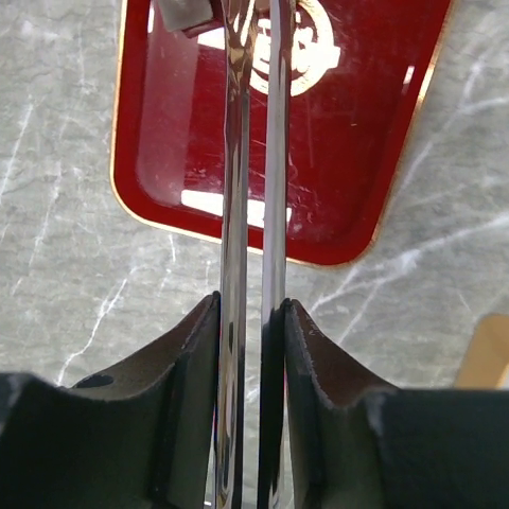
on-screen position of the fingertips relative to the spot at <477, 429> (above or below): Above.
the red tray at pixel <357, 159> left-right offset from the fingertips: 2 in right.
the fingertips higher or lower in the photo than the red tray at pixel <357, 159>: Lower.
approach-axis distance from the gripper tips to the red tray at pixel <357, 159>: 5 in.
